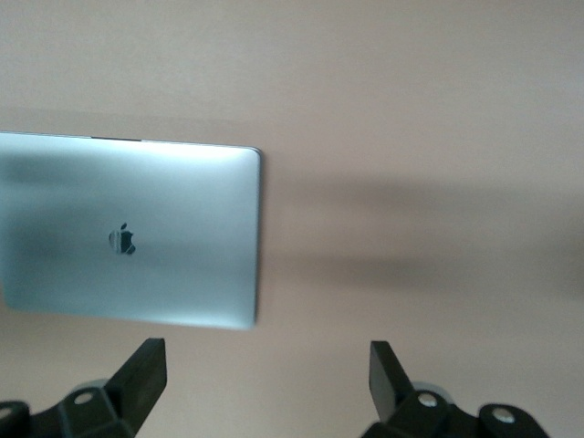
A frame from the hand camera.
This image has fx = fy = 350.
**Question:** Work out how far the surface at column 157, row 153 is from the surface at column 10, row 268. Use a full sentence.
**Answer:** Going straight from the surface at column 157, row 153 to the surface at column 10, row 268 covers 0.233 metres.

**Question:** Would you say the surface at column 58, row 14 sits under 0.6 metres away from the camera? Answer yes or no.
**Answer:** yes

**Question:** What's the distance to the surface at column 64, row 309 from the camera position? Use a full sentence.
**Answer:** Measured from the camera, the surface at column 64, row 309 is 0.426 metres away.

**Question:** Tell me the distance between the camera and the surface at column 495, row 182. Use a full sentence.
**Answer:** The surface at column 495, row 182 has a depth from the camera of 0.377 metres.

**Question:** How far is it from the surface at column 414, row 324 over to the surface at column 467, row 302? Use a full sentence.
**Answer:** Going straight from the surface at column 414, row 324 to the surface at column 467, row 302 covers 0.067 metres.

